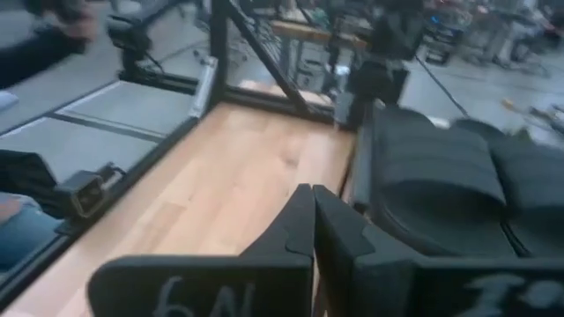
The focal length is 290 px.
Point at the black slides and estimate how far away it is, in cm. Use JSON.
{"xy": [431, 180], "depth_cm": 20.4}
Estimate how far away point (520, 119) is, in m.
3.18
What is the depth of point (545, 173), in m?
0.22
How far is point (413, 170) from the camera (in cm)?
21.2
